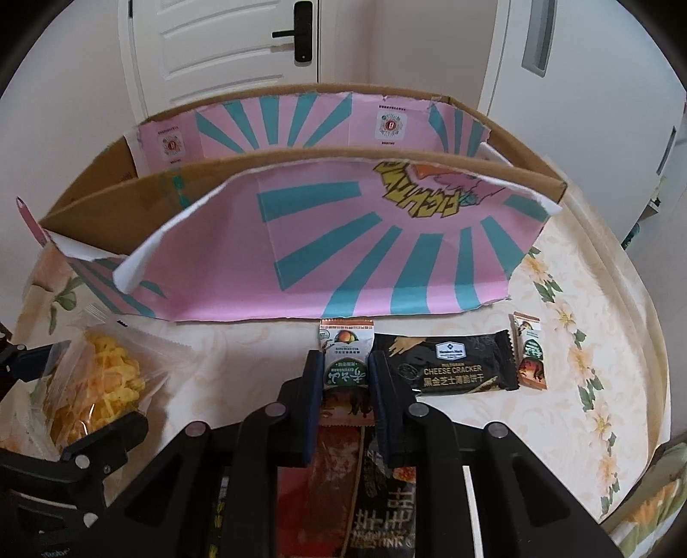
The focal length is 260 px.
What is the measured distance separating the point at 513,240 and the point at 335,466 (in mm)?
145

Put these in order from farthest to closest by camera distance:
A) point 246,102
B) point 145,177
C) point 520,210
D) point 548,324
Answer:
point 246,102 → point 548,324 → point 520,210 → point 145,177

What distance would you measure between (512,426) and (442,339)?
0.07 meters

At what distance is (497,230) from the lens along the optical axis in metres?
0.11

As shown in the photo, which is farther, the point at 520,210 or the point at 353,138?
the point at 353,138

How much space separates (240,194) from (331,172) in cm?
3.4

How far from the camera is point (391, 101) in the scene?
0.624ft

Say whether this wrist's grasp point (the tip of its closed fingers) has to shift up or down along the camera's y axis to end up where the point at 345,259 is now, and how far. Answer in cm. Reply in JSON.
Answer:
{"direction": "up", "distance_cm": 5.3}

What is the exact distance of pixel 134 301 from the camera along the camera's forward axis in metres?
0.14

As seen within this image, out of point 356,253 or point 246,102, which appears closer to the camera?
point 356,253

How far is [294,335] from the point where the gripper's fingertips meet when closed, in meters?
0.04

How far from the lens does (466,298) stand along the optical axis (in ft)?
0.50

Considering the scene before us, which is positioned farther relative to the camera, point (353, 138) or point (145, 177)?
point (353, 138)

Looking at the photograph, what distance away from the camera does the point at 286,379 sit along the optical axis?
0.14 meters

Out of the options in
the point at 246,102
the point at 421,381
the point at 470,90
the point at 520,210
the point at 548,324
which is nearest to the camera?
the point at 520,210

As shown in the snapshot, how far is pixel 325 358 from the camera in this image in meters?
0.12

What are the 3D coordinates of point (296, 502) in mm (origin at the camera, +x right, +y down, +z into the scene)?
(-21, 90, 86)

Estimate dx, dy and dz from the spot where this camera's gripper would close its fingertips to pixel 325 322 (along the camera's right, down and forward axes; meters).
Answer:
(-0.011, -0.021, 0.007)

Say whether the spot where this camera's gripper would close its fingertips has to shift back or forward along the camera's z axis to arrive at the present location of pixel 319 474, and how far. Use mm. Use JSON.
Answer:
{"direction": "back", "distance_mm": 34}

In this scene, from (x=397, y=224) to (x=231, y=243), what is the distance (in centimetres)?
7.2

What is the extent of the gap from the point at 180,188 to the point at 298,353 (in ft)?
0.34

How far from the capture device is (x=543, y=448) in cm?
10.6

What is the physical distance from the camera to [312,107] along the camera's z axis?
7.55 inches

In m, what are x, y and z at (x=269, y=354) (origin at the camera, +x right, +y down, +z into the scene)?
(-0.042, 0.035, 0.144)

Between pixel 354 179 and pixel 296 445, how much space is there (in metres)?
0.09

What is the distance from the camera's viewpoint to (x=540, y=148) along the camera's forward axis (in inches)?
10.89

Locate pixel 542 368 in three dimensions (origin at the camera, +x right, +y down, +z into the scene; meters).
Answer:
(0.132, 0.050, 0.133)
